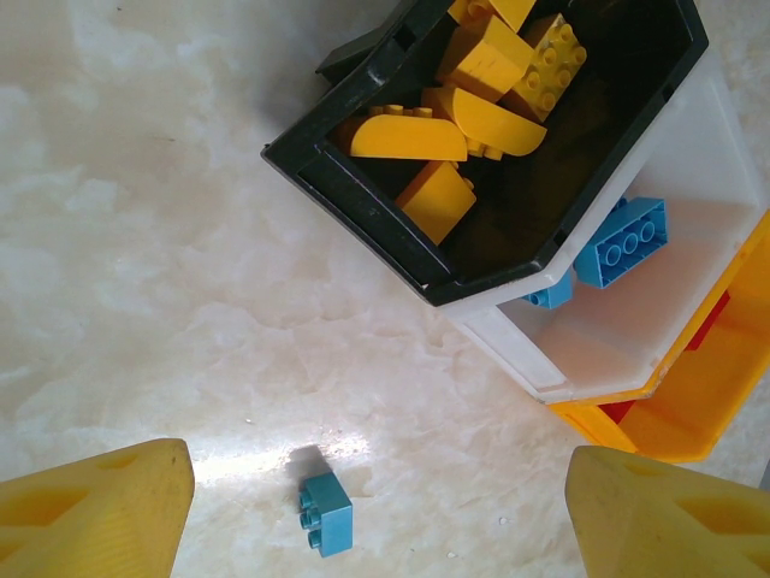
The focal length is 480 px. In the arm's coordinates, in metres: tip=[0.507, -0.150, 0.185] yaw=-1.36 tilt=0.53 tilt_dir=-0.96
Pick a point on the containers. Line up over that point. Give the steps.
Containers: at (361, 217)
Going straight down, the gripper lands at: (223, 286)
Gap right in the image ~ 0.058 m
Gap up in the image ~ 0.035 m
Image right, in the arm's axes = (cos(yaw), sin(yaw)) = (cos(-1.36), sin(-1.36)) = (0.209, -0.978)
Image up, in the arm's axes = (-sin(yaw), cos(yaw)) = (0.978, 0.209)
Move = gap right * image right + gap up * image up = 0.058 * (0.209, -0.978) + 0.035 * (0.978, 0.209) = (0.046, -0.049) m
Goal = tip + move = (0.507, -0.150) + (0.046, -0.049) = (0.553, -0.199) m
Distance to move = sqrt(0.046**2 + (-0.049)**2) = 0.067 m
Lined up before moving (within 0.02 m)? 0.067 >= 0.02, so no
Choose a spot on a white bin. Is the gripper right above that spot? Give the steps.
White bin: at (716, 163)
Going straight down, the gripper lands at: (223, 286)
Gap right in the image ~ 0.269 m
Gap up in the image ~ 0.061 m
Image right, in the arm's axes = (cos(yaw), sin(yaw)) = (cos(-1.36), sin(-1.36)) = (0.209, -0.978)
Image up, in the arm's axes = (-sin(yaw), cos(yaw)) = (0.978, 0.209)
Move = gap right * image right + gap up * image up = 0.269 * (0.209, -0.978) + 0.061 * (0.978, 0.209) = (0.116, -0.250) m
Goal = tip + move = (0.507, -0.150) + (0.116, -0.250) = (0.623, -0.400) m
Distance to move = sqrt(0.116**2 + (-0.250)**2) = 0.276 m
Lined up (within 0.02 m)? 0.276 >= 0.02, so no
